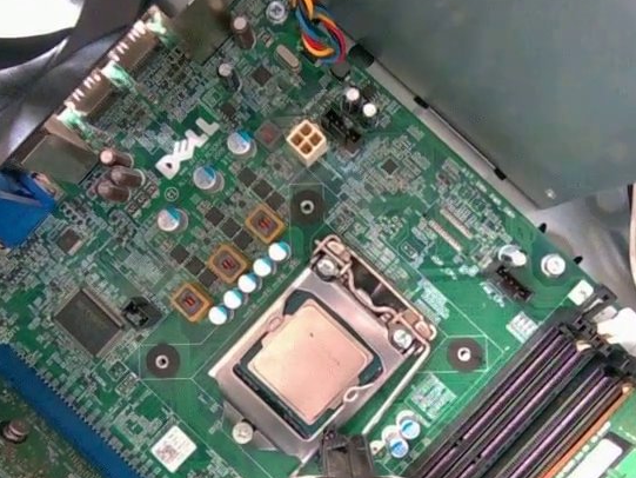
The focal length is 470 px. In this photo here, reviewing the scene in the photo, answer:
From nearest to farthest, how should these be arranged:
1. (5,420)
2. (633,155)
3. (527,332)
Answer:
1. (633,155)
2. (5,420)
3. (527,332)

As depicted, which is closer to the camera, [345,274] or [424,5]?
[424,5]

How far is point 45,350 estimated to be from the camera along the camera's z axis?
164mm

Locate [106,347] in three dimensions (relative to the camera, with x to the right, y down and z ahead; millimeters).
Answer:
(-75, 39, 162)

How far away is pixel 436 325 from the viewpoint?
16.1cm

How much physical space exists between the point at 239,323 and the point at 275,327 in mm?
14

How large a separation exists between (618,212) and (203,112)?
0.510 ft

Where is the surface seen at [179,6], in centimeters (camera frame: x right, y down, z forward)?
(-4.1, -6.8, 13.9)

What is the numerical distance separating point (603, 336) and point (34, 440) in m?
0.182

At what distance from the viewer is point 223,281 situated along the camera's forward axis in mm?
163

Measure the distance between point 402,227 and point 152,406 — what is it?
0.357 feet

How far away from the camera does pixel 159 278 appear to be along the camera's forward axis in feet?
0.540

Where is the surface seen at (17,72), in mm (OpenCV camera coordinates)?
(-74, -41, 115)

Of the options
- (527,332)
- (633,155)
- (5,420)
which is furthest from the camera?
(527,332)

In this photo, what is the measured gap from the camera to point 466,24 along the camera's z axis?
121 mm

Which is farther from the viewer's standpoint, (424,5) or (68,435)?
(68,435)

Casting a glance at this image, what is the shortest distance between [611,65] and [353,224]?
0.089m

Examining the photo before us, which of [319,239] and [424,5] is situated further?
[319,239]

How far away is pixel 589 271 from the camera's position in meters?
0.169

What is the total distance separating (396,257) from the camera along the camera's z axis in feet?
0.536

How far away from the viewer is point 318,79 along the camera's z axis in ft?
0.553

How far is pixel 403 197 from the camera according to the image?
6.49 inches
